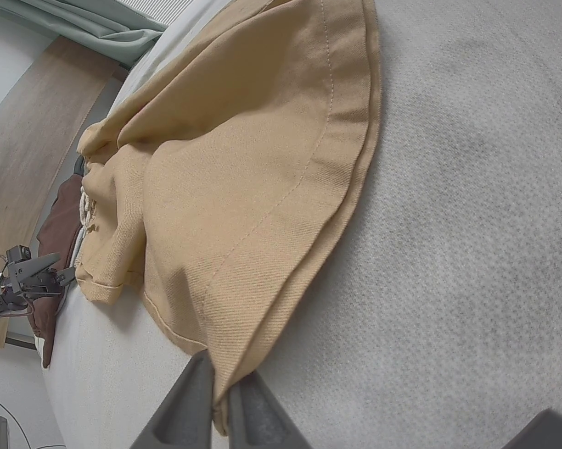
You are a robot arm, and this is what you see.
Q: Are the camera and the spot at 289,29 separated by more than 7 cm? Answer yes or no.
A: Yes.
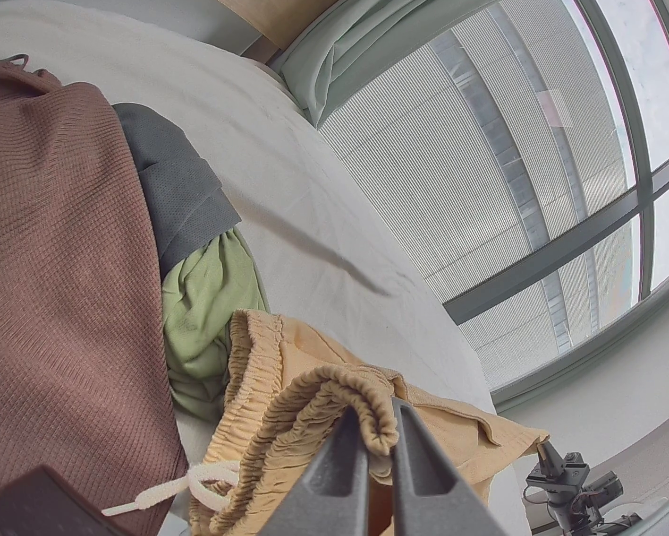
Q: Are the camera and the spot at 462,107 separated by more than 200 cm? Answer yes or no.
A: No.
